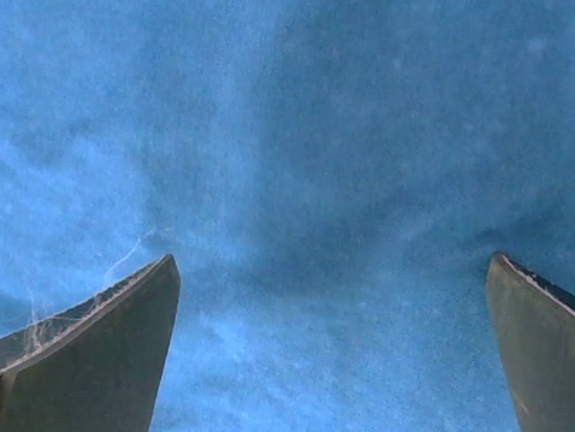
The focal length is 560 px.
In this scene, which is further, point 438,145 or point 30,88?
point 30,88

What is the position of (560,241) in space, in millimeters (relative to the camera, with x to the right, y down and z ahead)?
(72, 7, 141)

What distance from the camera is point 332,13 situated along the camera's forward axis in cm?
14.1

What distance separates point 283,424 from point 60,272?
0.311 ft

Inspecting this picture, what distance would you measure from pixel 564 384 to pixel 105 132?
0.15m

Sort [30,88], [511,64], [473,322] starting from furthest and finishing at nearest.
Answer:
[30,88] → [473,322] → [511,64]

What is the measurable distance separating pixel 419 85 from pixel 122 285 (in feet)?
0.29

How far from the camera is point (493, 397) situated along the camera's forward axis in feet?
0.53

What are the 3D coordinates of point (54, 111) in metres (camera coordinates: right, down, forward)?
(-0.074, -0.034, 0.183)

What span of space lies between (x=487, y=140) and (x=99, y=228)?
0.421ft

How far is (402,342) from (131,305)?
84 millimetres

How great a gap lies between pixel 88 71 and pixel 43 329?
9.9 cm

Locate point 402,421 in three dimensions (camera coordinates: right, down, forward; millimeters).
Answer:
(37, 66, 176)

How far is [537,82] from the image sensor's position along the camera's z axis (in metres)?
0.13

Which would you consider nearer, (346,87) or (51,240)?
(346,87)

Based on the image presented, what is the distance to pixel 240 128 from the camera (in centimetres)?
16.3

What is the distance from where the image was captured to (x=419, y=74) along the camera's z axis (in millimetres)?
139

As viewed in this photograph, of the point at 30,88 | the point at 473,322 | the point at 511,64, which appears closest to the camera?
the point at 511,64

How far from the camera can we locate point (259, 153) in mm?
163

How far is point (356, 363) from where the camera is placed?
0.17 meters

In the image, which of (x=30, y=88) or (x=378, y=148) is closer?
(x=378, y=148)

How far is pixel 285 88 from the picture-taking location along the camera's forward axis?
154 millimetres

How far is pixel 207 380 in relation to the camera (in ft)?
0.65
